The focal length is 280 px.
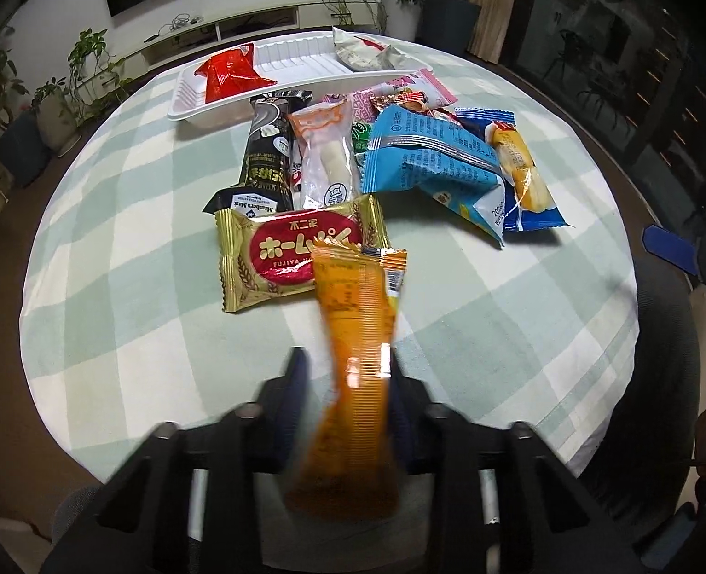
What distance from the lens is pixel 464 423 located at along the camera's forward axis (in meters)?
0.07

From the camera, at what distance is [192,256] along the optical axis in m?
0.14

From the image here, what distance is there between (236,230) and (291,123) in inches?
3.75

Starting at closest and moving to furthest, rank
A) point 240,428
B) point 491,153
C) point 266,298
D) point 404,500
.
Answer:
point 240,428 → point 404,500 → point 266,298 → point 491,153

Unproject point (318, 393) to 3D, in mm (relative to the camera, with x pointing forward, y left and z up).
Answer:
(117, 15, -47)

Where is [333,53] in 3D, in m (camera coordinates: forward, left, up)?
(0.313, 0.025, 0.348)

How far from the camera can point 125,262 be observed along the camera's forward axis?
0.14 meters

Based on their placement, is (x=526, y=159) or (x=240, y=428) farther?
(x=526, y=159)

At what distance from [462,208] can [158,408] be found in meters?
0.20

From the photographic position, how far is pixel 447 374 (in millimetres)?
123

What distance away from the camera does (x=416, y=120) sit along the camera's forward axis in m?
0.15

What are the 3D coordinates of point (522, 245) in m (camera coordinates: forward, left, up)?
(0.161, -0.112, 0.027)

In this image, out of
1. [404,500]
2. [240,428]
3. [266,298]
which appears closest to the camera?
[240,428]

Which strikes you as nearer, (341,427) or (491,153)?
(341,427)

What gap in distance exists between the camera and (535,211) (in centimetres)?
15.5

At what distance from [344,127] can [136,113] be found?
0.32m

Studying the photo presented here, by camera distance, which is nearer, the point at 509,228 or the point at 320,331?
the point at 320,331

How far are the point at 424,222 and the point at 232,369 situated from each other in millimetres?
133

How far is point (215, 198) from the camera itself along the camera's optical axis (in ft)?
0.46

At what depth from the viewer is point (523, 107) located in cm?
27.2

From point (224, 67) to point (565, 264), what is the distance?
1.150 feet

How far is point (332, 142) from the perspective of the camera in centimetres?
15.7
